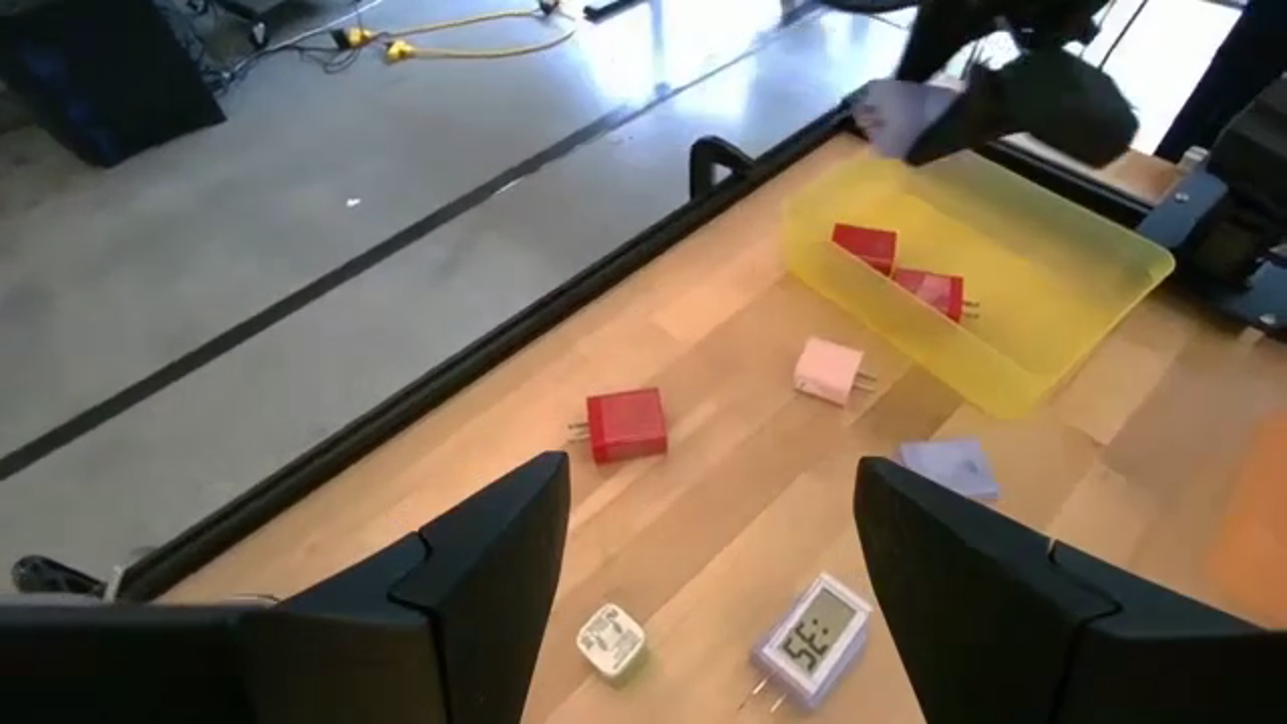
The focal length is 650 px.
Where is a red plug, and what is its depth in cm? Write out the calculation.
Location: (869, 242)
Endpoints: (837, 245), (894, 253)
Size in pixels = sqrt((894 - 837)**2 + (253 - 245)**2) = 58 px
Real size ~ 4.6 cm
Distance = focal length * real size / size in pixels = 650 * 4.6 / 58 = 51.6 cm
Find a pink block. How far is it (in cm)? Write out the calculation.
Location: (829, 365)
Endpoints: (799, 361), (855, 379)
Size in pixels = sqrt((855 - 799)**2 + (379 - 361)**2) = 59 px
Real size ~ 4.3 cm
Distance = focal length * real size / size in pixels = 650 * 4.3 / 59 = 47.4 cm
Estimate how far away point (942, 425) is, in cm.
49.0
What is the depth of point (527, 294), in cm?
175.8
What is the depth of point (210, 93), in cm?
232.6
